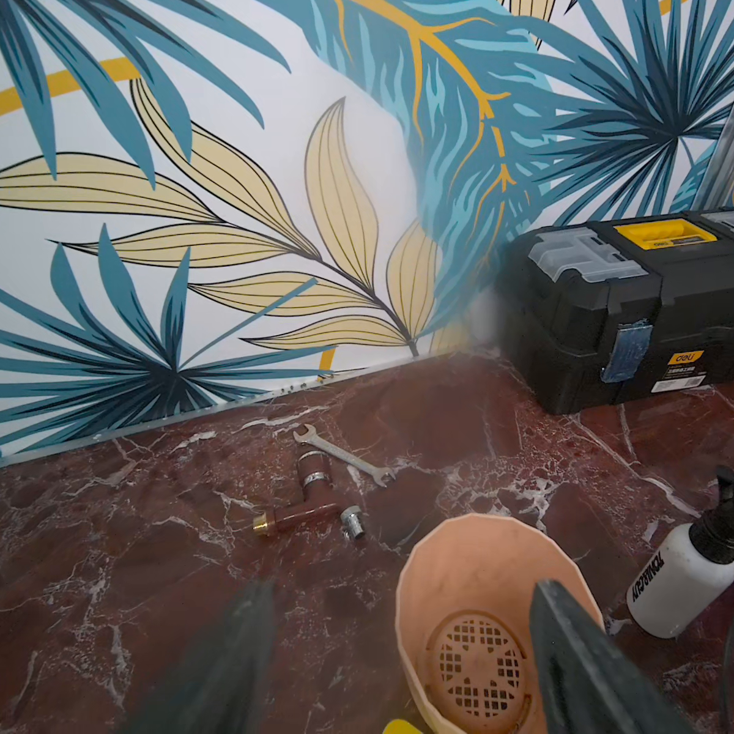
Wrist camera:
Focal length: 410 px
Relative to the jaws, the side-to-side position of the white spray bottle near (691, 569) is 9 inches to the right.
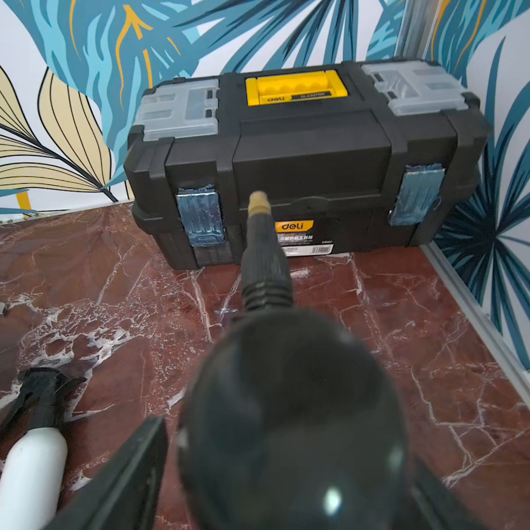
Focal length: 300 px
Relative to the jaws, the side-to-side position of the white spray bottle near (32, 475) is 8 inches to the left.
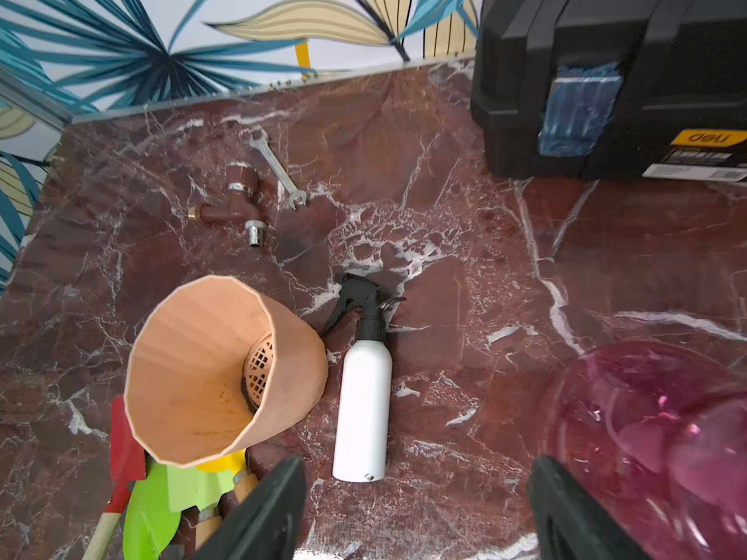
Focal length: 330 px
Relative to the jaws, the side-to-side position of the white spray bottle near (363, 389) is 2 inches to the left.
